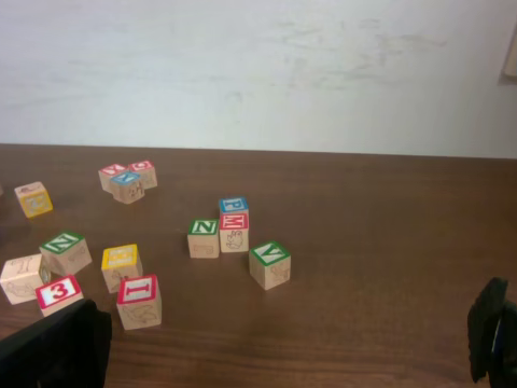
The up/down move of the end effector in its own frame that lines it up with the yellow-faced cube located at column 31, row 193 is 107 mm down.
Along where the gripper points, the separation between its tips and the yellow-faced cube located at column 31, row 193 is 316 mm.
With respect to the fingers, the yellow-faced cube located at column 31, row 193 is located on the left.
